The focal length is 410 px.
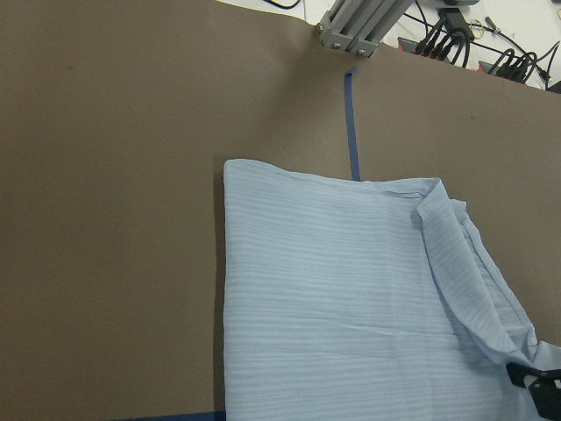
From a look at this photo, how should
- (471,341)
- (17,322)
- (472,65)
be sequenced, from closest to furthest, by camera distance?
1. (17,322)
2. (471,341)
3. (472,65)

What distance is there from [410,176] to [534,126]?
252 millimetres

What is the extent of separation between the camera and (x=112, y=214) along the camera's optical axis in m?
0.33

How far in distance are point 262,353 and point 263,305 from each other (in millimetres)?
38

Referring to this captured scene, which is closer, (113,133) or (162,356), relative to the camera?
(162,356)

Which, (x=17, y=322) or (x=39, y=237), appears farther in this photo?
(x=39, y=237)

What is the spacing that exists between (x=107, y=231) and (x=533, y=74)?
2.785ft

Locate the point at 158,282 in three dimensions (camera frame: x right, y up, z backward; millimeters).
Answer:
(-97, -55, -321)

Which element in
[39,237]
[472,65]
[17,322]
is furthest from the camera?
[472,65]

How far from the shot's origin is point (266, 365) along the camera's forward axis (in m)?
0.33

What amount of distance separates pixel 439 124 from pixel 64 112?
40.9 cm

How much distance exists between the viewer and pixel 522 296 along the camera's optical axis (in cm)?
46.0

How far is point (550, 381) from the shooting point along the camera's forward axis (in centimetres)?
36.4

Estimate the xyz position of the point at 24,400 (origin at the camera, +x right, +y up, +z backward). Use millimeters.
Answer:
(-169, -124, -267)

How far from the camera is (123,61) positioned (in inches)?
14.64

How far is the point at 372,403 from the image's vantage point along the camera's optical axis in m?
0.35

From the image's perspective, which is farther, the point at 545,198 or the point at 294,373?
the point at 545,198

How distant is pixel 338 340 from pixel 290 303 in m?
0.05

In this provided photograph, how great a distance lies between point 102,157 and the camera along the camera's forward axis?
33.7 cm

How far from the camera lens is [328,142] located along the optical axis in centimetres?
42.8

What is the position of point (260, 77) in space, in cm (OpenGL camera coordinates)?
(-2.1, 14.0, -42.3)

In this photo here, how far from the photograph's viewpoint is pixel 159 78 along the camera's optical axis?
1.246 feet

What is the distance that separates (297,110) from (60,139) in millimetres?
223
